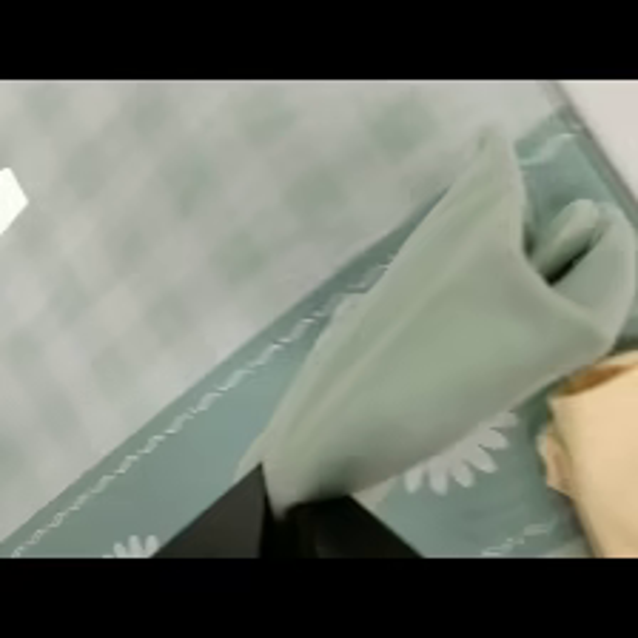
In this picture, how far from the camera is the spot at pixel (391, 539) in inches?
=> 5.5 inches
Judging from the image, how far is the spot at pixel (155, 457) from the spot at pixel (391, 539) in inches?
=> 19.4 inches
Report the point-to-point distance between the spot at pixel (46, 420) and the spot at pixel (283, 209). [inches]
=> 12.8 inches
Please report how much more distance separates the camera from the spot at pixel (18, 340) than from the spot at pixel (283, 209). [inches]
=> 5.0 inches
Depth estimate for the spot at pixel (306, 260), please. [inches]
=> 20.9 inches
